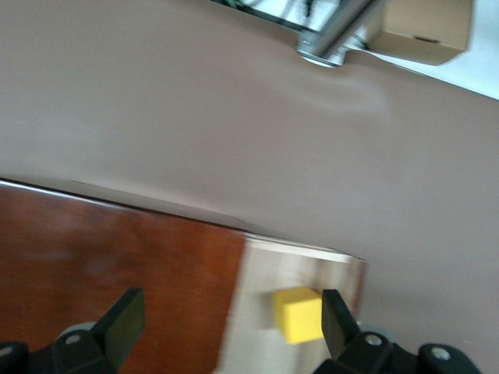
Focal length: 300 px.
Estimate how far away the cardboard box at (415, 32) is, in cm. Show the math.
True size ≈ 17.0 cm
Endpoints: (366, 32), (469, 32)
Apparent size = 469 - 366 = 103 px
Depth = focal length * true size / apparent size = 300 * 17.0 / 103 = 49.5 cm
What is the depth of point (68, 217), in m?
0.274
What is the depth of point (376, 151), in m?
0.561
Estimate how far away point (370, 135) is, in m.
0.559
